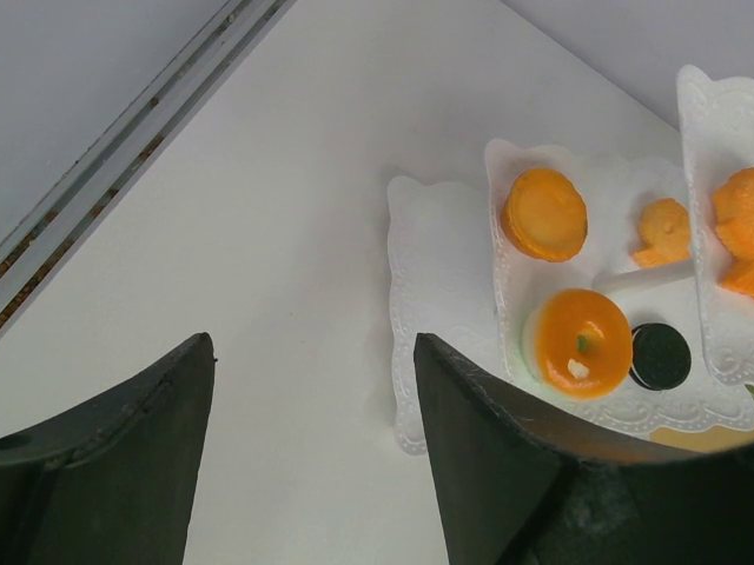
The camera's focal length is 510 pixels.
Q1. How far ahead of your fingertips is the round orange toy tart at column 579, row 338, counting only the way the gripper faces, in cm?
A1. Estimated 8.7 cm.

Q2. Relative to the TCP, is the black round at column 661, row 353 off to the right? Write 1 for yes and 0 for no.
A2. 1

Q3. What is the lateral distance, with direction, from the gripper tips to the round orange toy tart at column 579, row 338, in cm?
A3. My estimate is 15.9 cm to the right.

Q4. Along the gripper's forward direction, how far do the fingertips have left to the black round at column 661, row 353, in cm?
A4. Approx. 9.8 cm.

